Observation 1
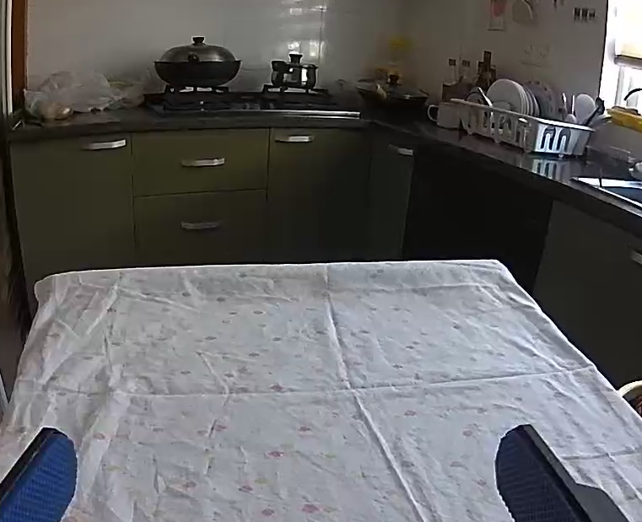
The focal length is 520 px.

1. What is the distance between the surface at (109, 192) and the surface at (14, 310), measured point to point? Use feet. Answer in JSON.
{"result_ft": 1.6}
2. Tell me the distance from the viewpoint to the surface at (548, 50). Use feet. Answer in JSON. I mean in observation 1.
{"result_ft": 5.6}
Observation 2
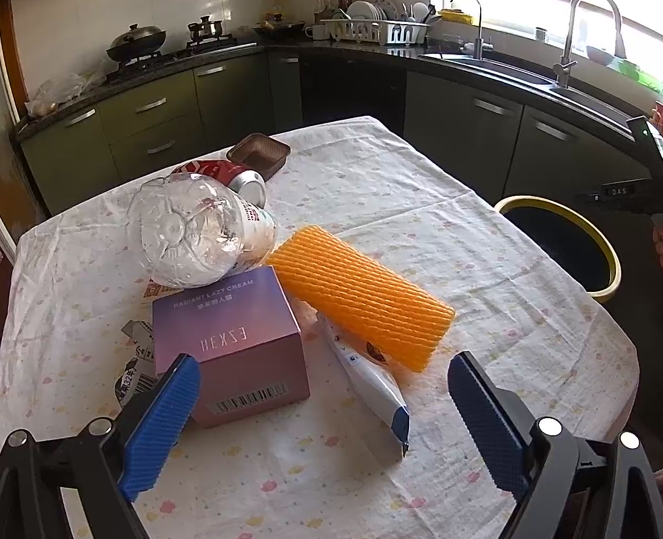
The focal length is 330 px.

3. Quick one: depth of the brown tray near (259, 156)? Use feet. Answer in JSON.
{"result_ft": 1.4}
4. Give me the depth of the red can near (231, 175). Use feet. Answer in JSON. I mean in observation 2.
{"result_ft": 1.0}
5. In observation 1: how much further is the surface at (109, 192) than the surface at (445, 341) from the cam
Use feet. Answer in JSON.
{"result_ft": 3.3}
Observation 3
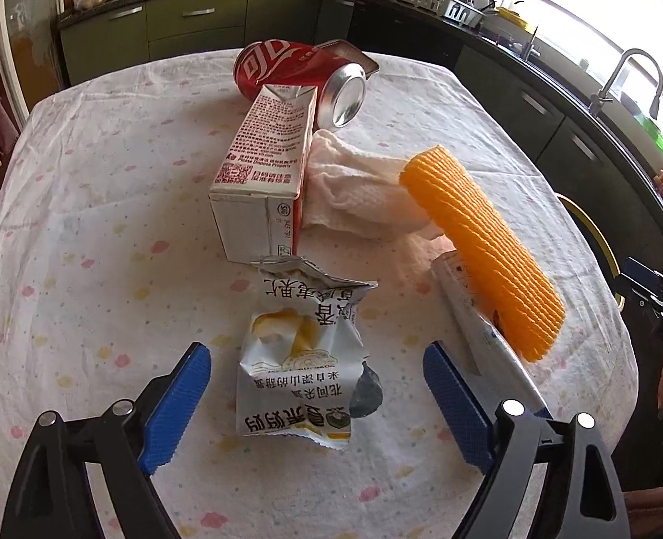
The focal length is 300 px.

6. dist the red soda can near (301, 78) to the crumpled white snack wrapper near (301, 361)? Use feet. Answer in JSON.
{"result_ft": 0.7}
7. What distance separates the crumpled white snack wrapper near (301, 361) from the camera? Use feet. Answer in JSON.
{"result_ft": 0.4}
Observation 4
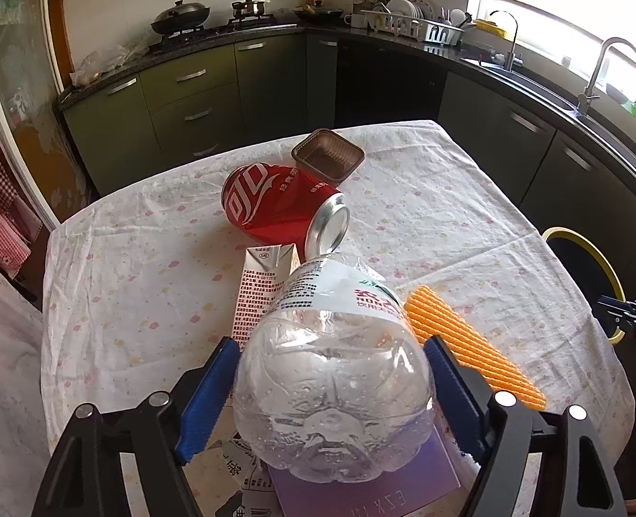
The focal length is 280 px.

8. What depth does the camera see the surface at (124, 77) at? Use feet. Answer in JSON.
{"result_ft": 2.8}
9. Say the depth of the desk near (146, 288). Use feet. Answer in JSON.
{"result_ft": 0.8}
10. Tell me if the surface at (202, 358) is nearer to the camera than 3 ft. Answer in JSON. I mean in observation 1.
{"result": true}
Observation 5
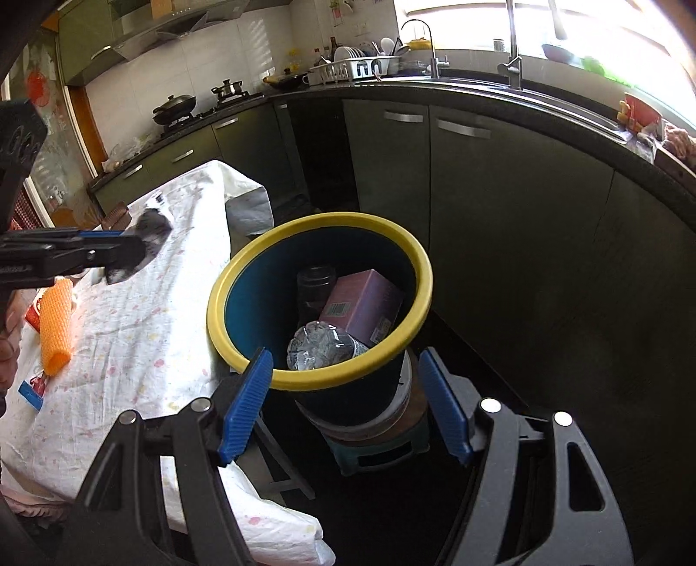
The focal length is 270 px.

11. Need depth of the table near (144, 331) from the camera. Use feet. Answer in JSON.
{"result_ft": 0.6}
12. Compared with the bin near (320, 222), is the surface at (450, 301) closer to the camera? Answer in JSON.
{"result": false}
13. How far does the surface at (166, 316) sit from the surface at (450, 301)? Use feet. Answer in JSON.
{"result_ft": 2.5}
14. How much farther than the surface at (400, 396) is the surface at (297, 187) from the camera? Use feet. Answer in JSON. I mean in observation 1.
{"result_ft": 4.5}
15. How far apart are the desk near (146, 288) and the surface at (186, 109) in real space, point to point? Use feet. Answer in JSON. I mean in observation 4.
{"result_ft": 4.2}
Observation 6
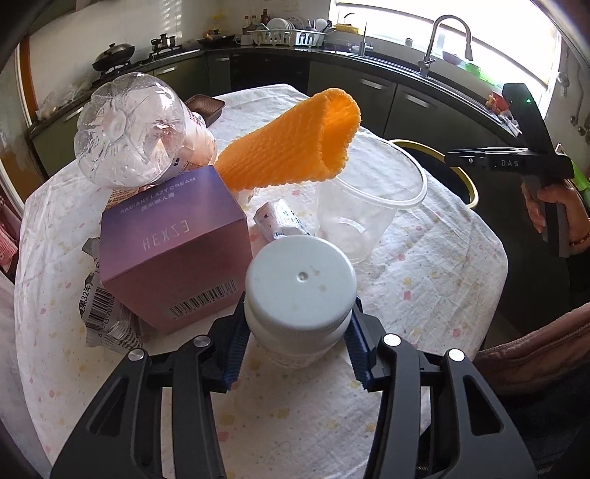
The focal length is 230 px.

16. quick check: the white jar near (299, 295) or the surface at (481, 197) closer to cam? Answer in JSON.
{"result": "white jar near (299, 295)"}
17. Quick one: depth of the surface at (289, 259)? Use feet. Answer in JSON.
{"result_ft": 0.3}
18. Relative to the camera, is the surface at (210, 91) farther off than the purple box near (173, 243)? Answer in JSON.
{"result": true}
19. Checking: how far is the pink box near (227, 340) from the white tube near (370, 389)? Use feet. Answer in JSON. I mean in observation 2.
{"result_ft": 0.3}
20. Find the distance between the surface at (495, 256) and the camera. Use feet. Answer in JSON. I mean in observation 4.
{"result_ft": 0.9}
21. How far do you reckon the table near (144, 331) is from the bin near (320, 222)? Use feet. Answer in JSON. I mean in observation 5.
{"result_ft": 0.8}
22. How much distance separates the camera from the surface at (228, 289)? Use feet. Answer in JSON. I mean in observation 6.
{"result_ft": 0.4}
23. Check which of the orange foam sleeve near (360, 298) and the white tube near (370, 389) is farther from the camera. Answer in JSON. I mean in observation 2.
{"result": "orange foam sleeve"}
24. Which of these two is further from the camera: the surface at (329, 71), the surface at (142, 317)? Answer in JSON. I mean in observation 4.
{"result": "surface at (329, 71)"}
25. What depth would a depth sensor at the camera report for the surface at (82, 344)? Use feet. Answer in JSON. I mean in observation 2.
{"result_ft": 0.8}
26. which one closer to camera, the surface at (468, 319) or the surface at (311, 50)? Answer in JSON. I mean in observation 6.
{"result": "surface at (468, 319)"}
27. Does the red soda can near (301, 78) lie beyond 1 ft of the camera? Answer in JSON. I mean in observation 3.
{"result": false}
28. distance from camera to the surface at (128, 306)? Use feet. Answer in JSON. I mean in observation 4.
{"result_ft": 0.7}
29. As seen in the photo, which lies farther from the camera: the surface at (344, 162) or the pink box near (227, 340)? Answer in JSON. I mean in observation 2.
{"result": "surface at (344, 162)"}
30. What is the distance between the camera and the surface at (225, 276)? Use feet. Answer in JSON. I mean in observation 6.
{"result_ft": 0.4}
